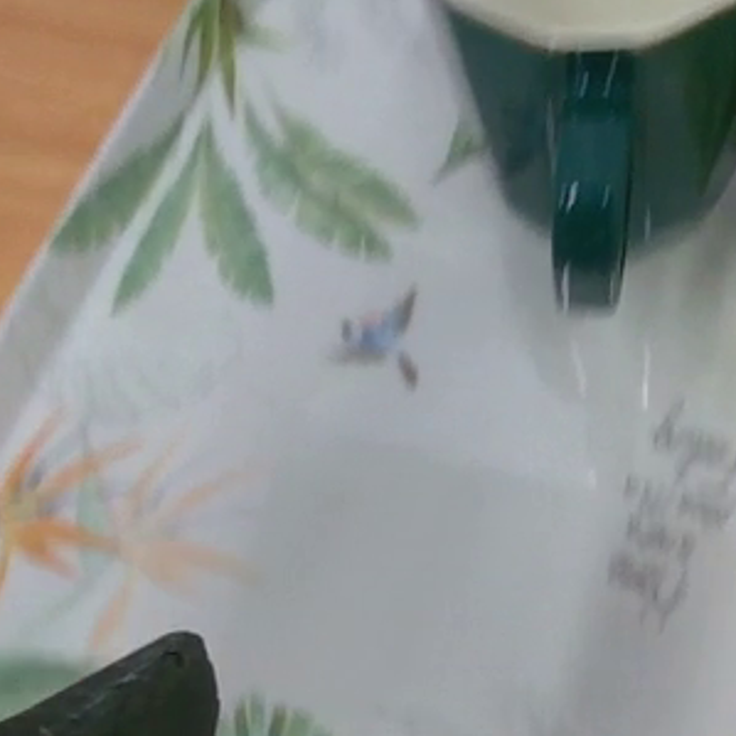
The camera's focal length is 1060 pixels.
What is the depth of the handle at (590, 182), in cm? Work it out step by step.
Actual span ~ 5.5 cm
Opposite edges: (590, 52), (590, 311)
Apparent span = 311 - 52 = 259 px
Distance from the camera = focal length * actual span / apparent span = 1060 * 5.5 / 259 = 22.5 cm
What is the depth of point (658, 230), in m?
0.292
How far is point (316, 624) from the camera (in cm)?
30.6
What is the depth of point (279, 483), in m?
0.318
